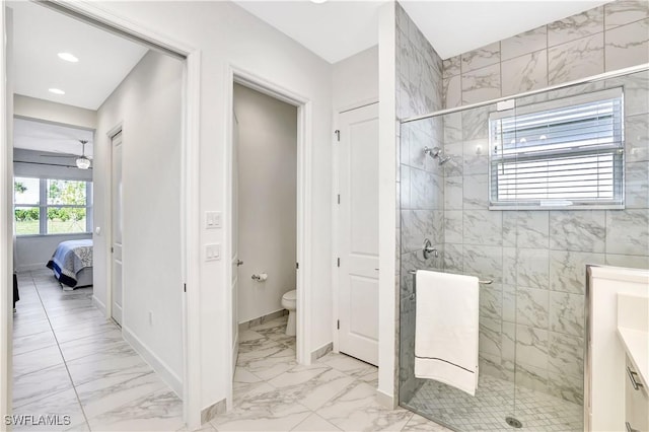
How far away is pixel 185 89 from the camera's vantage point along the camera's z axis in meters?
1.77

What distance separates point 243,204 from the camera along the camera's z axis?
3.29 metres

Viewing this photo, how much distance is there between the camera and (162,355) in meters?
2.31

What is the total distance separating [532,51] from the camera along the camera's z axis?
7.32 ft

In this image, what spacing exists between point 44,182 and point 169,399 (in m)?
7.47

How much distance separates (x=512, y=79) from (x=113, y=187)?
4278mm

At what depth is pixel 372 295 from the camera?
2527 millimetres

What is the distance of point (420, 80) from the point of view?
225 centimetres

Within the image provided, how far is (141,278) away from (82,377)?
814 millimetres

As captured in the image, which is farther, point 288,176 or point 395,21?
point 288,176

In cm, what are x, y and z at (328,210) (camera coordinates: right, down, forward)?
(3, -5, 270)

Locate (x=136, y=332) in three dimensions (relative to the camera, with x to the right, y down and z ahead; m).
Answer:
(-1.75, 1.08, 2.75)

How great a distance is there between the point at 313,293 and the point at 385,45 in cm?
196

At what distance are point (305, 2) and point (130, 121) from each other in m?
2.08

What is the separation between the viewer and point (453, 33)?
2.29 metres

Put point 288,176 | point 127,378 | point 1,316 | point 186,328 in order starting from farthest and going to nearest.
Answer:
point 288,176 > point 127,378 > point 186,328 > point 1,316

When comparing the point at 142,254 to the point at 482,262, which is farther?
the point at 142,254

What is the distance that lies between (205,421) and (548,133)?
2.86 meters

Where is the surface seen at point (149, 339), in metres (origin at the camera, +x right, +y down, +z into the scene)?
(-1.48, 1.04, 2.51)

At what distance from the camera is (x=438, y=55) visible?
2594mm

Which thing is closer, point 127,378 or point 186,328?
point 186,328

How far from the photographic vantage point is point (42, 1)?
1265 mm

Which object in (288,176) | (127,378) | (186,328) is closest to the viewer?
(186,328)
